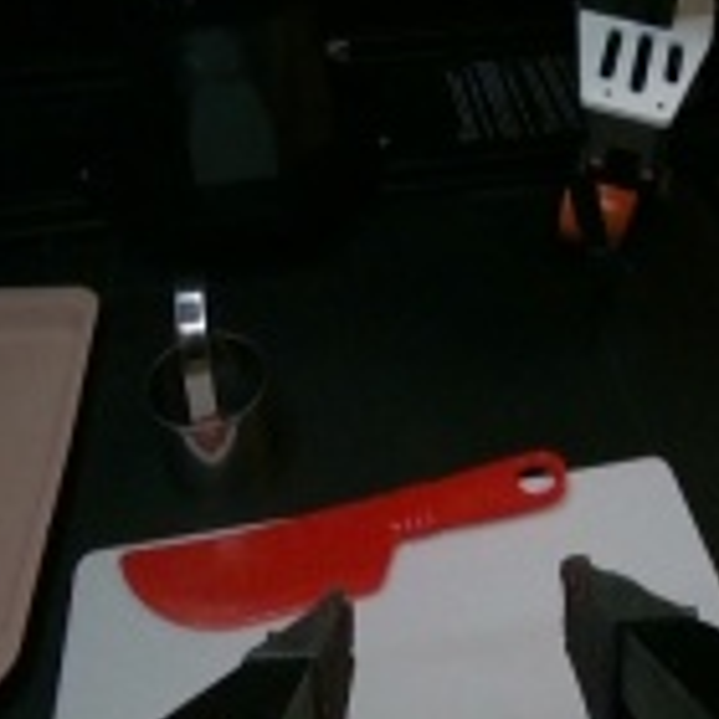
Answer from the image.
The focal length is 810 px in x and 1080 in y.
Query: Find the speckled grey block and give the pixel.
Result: Speckled grey block not visible
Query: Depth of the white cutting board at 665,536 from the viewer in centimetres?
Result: Around 35.2 centimetres
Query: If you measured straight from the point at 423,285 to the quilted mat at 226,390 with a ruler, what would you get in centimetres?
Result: Not in the image
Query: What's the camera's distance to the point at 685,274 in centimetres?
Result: Around 47.8 centimetres
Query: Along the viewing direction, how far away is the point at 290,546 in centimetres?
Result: Around 36.1 centimetres
